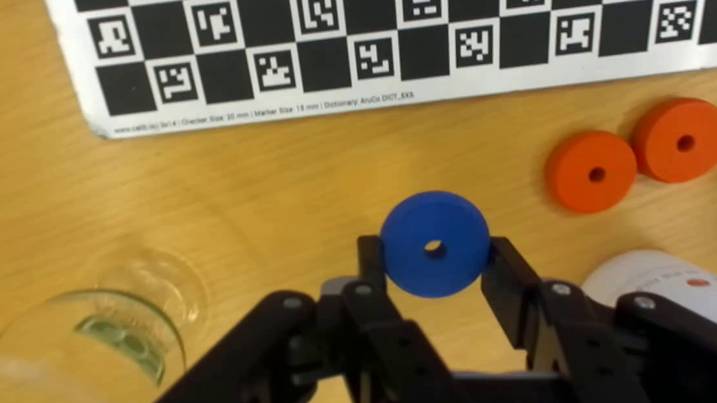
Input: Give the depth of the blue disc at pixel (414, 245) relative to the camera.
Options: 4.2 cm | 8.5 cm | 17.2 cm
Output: 17.2 cm
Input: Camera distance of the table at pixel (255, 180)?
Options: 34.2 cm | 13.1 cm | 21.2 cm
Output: 21.2 cm
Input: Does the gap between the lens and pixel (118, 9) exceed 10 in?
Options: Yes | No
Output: No
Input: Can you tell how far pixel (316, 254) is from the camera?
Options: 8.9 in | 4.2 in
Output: 8.9 in
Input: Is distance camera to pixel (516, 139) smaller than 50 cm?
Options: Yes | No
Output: Yes
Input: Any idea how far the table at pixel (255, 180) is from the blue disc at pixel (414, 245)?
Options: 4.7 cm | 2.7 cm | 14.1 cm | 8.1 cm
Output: 8.1 cm
